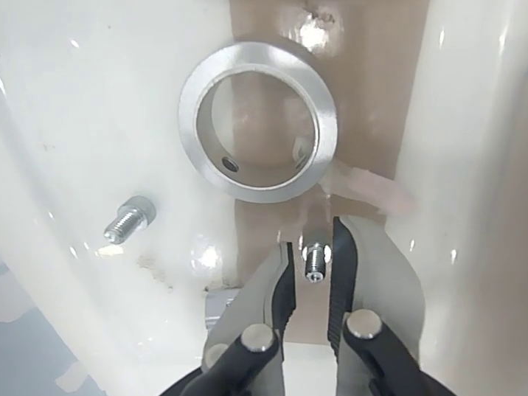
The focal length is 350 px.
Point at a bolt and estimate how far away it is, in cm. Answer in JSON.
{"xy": [130, 220], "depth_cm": 13.2}
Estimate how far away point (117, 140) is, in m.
0.12
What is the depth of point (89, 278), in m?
0.16
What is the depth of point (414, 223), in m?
0.14
